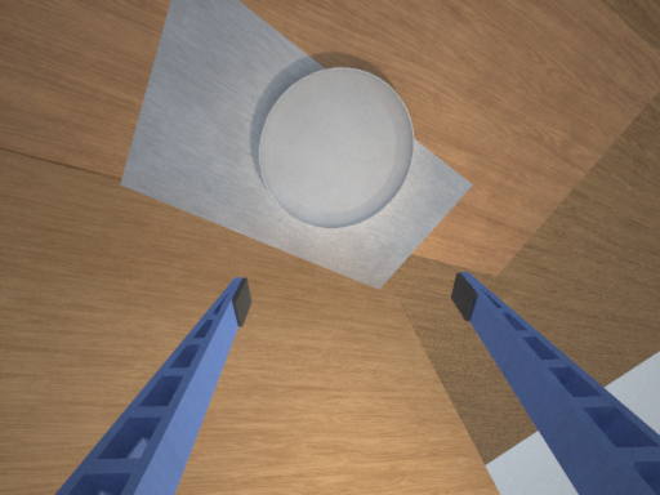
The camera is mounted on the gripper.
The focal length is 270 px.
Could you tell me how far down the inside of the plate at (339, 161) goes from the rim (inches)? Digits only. 1.0
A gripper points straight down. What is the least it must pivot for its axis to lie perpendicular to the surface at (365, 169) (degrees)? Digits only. 0
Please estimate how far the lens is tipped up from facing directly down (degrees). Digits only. 36
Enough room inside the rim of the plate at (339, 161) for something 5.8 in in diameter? yes
